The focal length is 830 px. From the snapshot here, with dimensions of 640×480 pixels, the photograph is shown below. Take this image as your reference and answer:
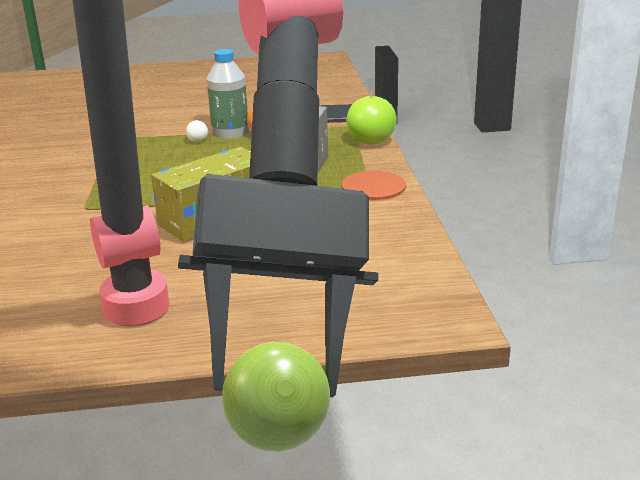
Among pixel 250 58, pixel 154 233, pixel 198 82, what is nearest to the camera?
pixel 154 233

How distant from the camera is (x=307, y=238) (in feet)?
1.722

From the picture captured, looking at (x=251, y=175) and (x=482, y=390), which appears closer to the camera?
(x=251, y=175)

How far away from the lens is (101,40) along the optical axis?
70.9 centimetres

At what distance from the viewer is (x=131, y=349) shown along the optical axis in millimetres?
842

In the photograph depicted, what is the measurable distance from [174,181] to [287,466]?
0.954 metres

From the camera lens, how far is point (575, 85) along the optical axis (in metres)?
2.238

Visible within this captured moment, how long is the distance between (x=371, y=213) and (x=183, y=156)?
349mm

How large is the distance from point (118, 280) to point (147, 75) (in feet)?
2.946

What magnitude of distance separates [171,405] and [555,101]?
253.0 centimetres

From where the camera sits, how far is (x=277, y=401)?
1.540 ft

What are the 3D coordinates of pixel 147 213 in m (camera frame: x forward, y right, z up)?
(0.854, -0.177, 0.027)

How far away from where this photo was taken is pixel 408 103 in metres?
3.832

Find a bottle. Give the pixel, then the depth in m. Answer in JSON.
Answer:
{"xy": [227, 97], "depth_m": 1.314}

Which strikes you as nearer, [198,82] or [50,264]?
[50,264]

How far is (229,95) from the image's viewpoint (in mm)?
1313

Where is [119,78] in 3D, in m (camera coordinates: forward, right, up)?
(0.737, -0.178, 0.143)

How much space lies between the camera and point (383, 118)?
1263 millimetres
